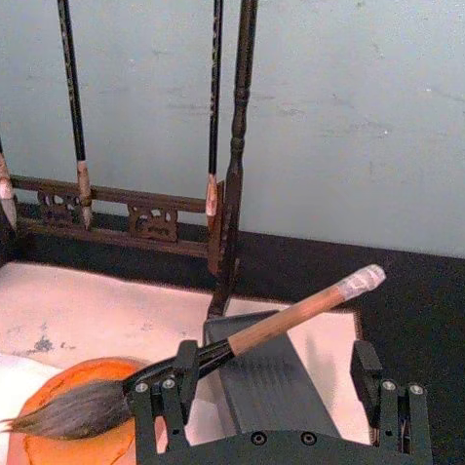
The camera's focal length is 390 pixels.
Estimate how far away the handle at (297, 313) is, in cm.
26.4
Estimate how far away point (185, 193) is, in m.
0.532
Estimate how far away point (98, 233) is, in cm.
37.8
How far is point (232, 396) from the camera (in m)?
0.240
